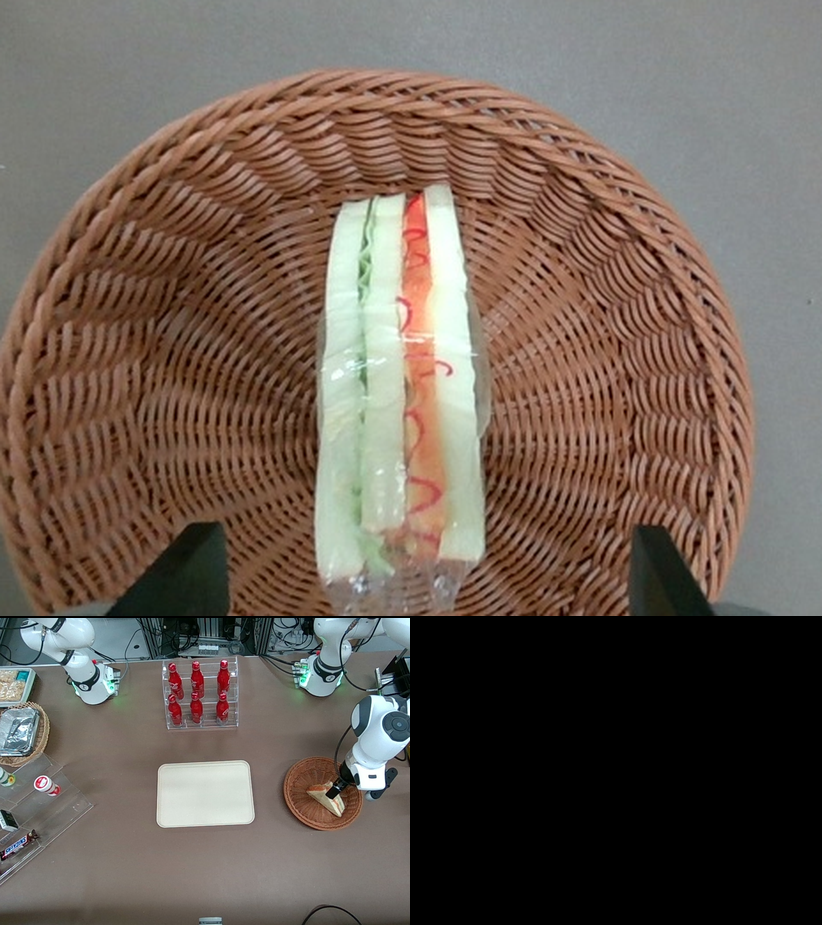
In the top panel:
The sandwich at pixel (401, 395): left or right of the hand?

left

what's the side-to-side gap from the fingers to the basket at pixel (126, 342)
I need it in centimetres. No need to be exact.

left by 14

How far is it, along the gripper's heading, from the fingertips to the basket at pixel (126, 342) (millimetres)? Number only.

128

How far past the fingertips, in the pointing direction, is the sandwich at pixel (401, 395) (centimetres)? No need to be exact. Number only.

5

